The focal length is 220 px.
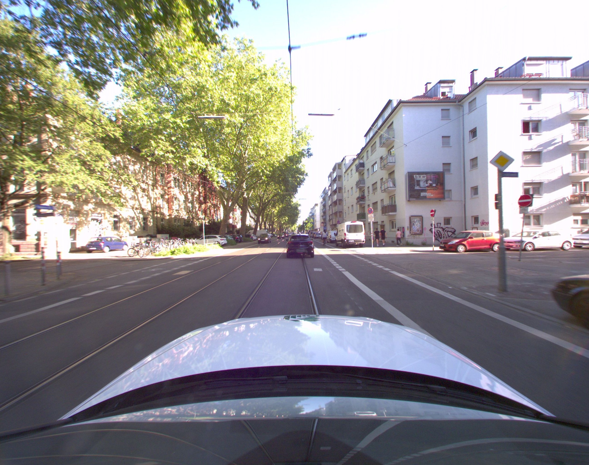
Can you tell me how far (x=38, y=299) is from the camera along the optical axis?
19.1 ft

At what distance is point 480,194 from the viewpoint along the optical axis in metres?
20.1

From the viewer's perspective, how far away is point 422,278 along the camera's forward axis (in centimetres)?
745

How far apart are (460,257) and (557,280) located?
30.2ft

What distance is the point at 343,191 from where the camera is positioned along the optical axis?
50.6 m

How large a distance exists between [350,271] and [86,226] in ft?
88.6

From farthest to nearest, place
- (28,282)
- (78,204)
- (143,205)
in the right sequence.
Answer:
1. (143,205)
2. (78,204)
3. (28,282)

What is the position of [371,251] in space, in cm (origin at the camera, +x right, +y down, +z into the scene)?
(569, 155, 1715)

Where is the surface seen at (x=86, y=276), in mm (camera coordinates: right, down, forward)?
(-9128, 1939, 9469)

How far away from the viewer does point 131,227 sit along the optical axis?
28279mm

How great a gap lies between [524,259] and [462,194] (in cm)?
1313

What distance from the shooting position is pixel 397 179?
23719 mm

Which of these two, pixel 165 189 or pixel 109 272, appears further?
pixel 165 189

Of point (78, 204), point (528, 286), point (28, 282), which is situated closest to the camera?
point (528, 286)

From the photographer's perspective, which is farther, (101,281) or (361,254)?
(361,254)

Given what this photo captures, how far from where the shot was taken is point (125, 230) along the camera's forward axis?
89.0 ft

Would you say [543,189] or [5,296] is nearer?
[5,296]

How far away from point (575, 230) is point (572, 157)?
7.66 meters

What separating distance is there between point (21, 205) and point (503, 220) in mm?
38131

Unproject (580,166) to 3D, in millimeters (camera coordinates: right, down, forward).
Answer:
(26642, -6039, 20867)

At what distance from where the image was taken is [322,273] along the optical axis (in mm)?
8392

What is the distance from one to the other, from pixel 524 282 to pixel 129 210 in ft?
116

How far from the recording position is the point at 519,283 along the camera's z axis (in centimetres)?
635
